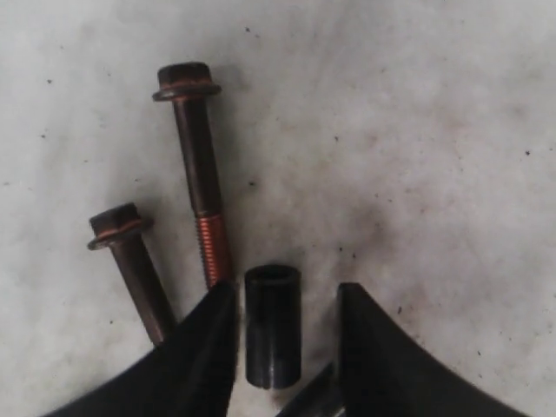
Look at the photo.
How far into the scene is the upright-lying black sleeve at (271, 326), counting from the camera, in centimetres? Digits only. 12.8
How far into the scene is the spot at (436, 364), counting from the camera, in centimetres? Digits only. 7.7
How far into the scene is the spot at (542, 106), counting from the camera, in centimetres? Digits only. 13.1
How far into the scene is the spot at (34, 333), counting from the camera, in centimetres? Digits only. 14.9
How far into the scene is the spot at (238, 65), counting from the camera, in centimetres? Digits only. 13.6
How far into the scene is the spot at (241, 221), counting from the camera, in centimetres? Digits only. 14.1
